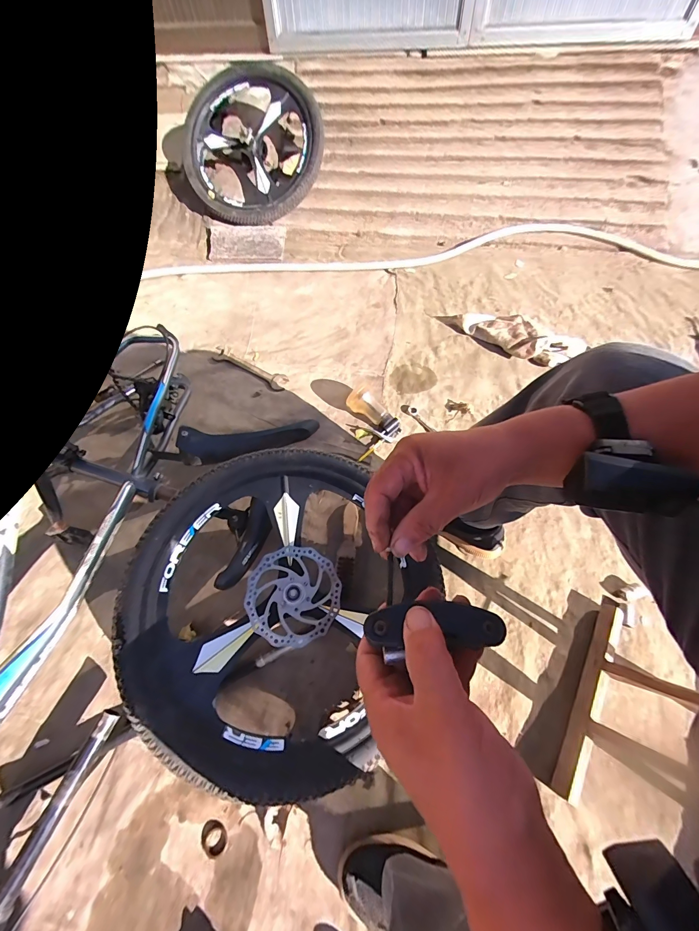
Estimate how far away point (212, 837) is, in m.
0.537
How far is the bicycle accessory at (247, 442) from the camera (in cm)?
79.7
